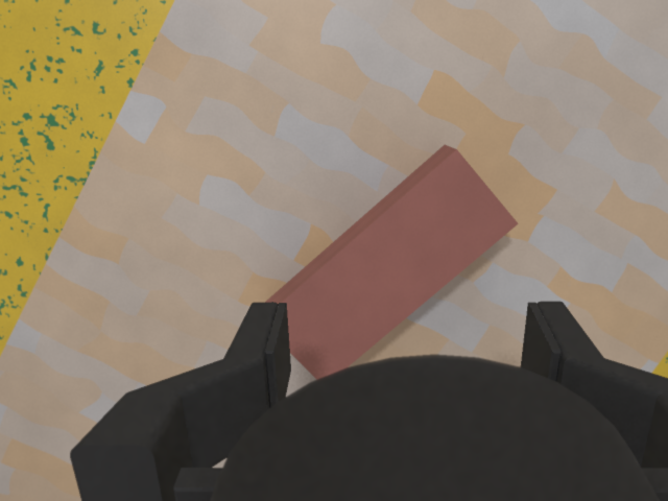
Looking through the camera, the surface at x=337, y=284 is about 25.2 cm away.
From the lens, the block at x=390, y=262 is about 25.0 cm away.
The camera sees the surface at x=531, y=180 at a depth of 26.8 cm.
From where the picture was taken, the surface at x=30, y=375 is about 28.8 cm away.
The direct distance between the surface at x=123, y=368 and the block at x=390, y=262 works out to 13.7 cm.
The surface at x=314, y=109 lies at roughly 26.0 cm from the camera.
